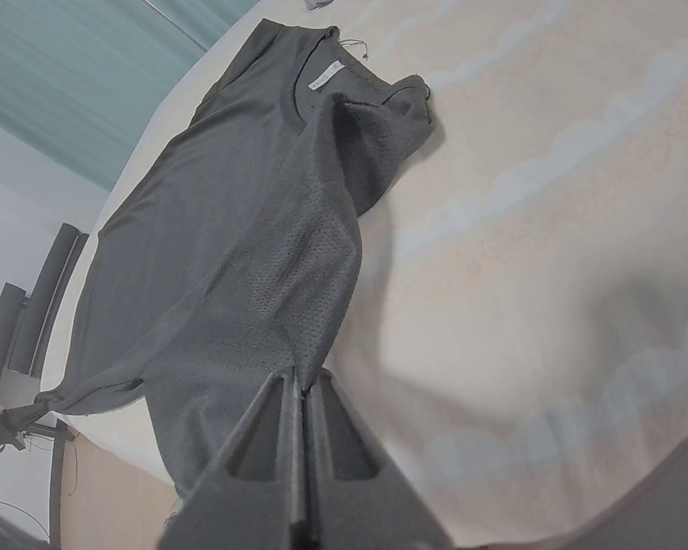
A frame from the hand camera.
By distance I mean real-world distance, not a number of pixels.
**Question:** Calculate the distance from point (484, 95) to point (522, 305).
**Answer:** approx 9.8 cm

**Question:** More than 20 cm between the camera and point (484, 95)?
**Answer:** No.

**Question:** Find the depth of point (446, 85).
**Answer:** I'd estimate 12.6 cm.

